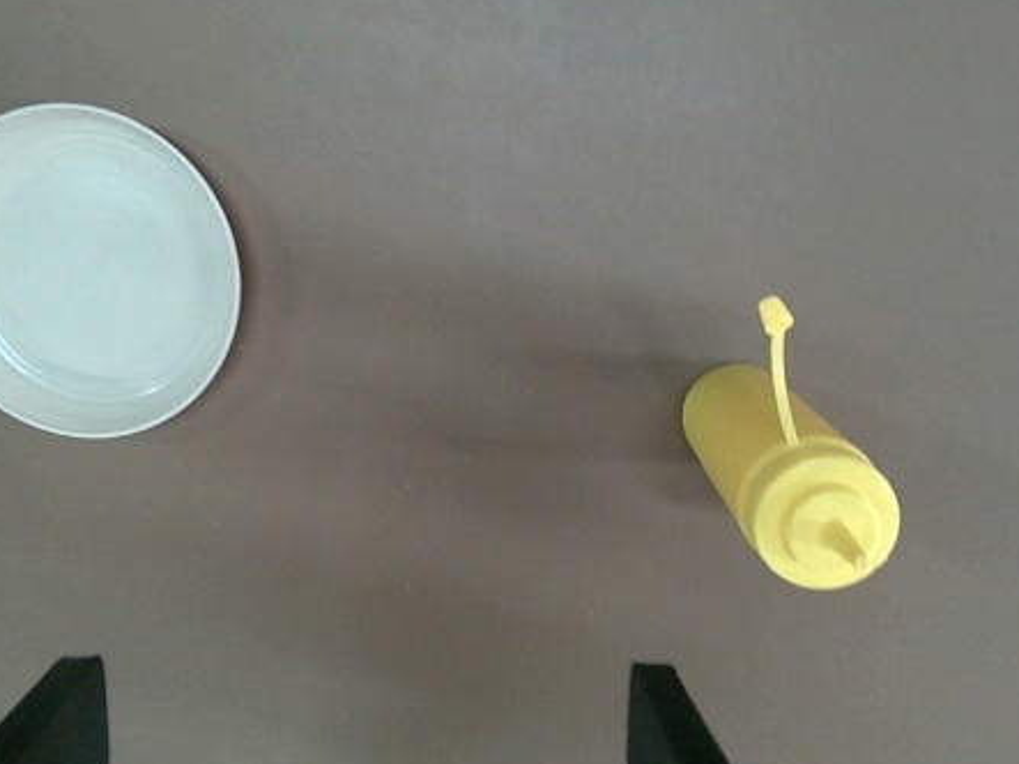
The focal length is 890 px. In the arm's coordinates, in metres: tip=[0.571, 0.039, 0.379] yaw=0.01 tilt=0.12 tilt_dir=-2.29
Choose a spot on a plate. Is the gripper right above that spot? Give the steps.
Plate: pixel (77, 254)
Spot straight below the gripper: (461, 327)
Gap right in the image ≈ -0.234 m
Gap up in the image ≈ 0.046 m
Image right, in the arm's axes = (cos(yaw), sin(yaw)) = (cos(0.01), sin(0.01)) = (1.000, 0.010)
Image up, in the arm's axes = (-sin(yaw), cos(yaw)) = (-0.010, 1.000)
Move = gap right × image right + gap up × image up = -0.234 × (1.000, 0.010) + 0.046 × (-0.010, 1.000) = (-0.234, 0.044) m
New position = tip + move = (0.571, 0.039) + (-0.234, 0.044) = (0.337, 0.083) m
Distance to move = √((-0.234)² + 0.044²) = 0.238 m
Lined up (within 0.02 m)? 0.238 ≥ 0.02, so no
